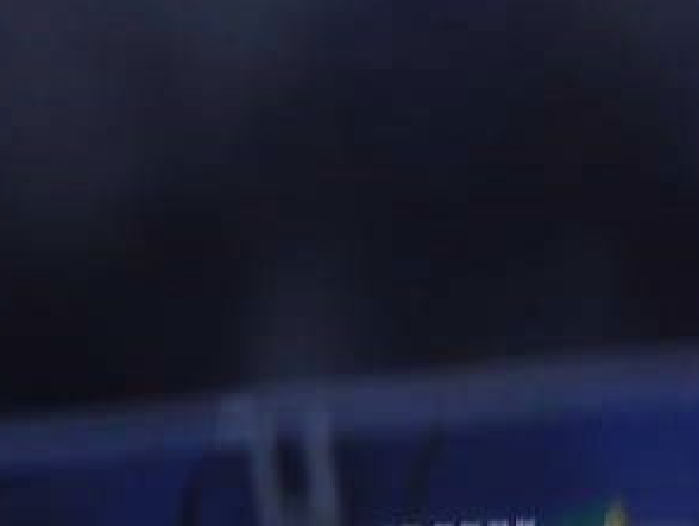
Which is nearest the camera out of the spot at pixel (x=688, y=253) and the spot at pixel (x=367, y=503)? The spot at pixel (x=688, y=253).
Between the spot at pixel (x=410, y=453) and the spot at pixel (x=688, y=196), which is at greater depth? The spot at pixel (x=410, y=453).
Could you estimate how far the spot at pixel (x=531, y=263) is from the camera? 631 mm.
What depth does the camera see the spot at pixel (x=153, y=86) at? 674 mm.
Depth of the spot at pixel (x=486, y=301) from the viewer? 641 mm.
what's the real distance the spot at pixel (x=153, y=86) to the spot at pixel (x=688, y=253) 331 mm.
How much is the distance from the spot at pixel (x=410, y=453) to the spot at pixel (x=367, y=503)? 52 mm.
